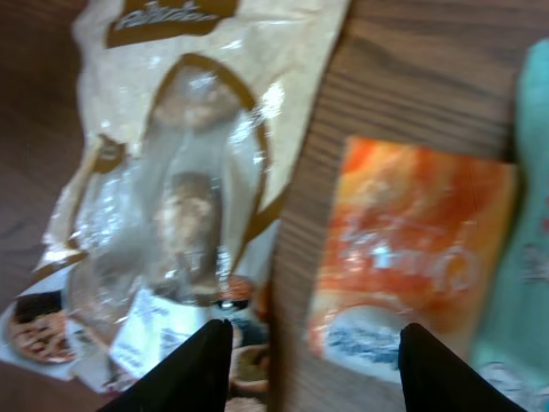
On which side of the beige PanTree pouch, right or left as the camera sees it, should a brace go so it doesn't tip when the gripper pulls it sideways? Right.
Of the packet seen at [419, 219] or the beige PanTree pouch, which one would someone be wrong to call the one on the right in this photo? The beige PanTree pouch.
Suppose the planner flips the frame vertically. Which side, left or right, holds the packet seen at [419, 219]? Right.
